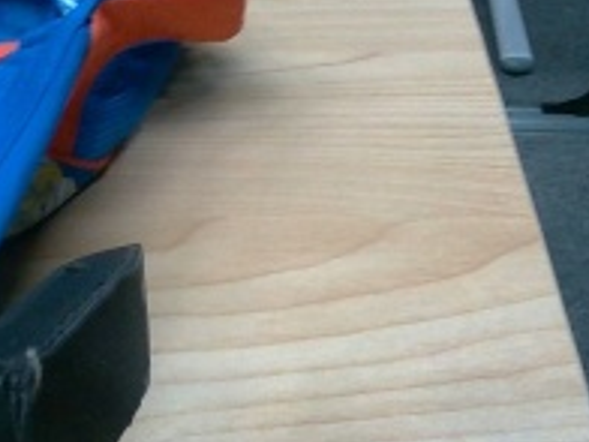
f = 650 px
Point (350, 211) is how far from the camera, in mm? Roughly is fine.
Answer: ~186mm
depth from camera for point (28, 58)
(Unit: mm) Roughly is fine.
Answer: ~168mm
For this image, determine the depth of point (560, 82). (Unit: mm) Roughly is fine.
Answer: ~1382mm
